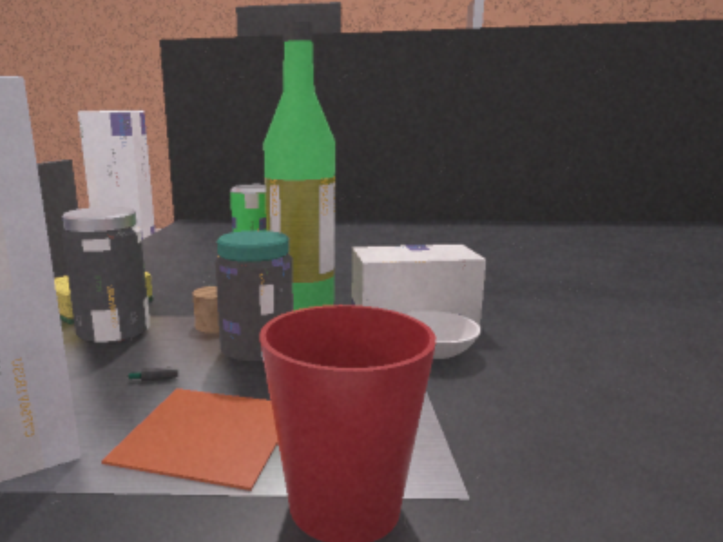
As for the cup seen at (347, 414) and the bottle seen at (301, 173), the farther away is the bottle.
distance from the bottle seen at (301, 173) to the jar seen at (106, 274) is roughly 217 millimetres
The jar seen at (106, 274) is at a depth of 488 millimetres.
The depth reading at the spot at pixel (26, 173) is 281 millimetres.
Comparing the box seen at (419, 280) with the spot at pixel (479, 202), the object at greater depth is the spot at pixel (479, 202).
